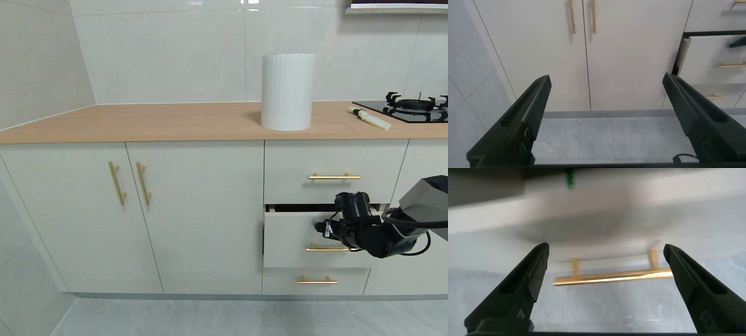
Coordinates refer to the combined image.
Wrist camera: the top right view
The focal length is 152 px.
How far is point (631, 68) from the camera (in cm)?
74.2
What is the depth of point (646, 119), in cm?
98.5
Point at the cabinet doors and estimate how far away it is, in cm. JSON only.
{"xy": [583, 51], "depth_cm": 68.3}
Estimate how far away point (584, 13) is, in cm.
58.6
